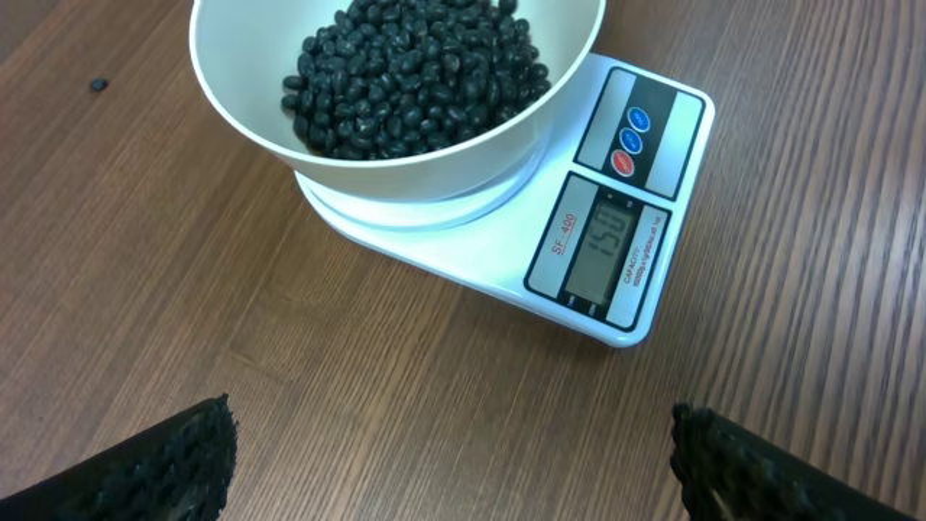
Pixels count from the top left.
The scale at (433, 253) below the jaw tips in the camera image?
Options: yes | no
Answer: no
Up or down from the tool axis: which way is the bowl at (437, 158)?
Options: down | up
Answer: up
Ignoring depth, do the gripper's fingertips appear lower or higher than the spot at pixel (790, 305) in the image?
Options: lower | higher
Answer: lower
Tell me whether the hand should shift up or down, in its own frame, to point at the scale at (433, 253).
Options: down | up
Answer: down
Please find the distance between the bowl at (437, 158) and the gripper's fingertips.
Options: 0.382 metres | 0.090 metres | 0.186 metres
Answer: 0.090 metres
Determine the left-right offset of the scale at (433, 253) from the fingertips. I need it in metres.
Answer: 0.015 metres left
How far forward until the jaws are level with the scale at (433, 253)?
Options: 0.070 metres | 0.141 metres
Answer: 0.141 metres
